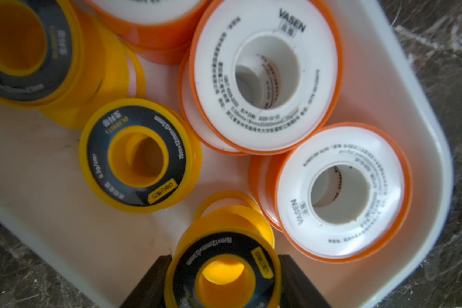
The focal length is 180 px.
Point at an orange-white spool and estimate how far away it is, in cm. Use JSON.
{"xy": [359, 195], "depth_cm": 10.3}
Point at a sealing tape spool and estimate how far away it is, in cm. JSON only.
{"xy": [266, 56], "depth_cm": 8.6}
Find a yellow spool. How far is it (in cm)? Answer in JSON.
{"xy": [35, 58], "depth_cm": 8.4}
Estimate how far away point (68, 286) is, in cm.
14.5
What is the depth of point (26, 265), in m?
0.140
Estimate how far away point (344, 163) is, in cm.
9.6
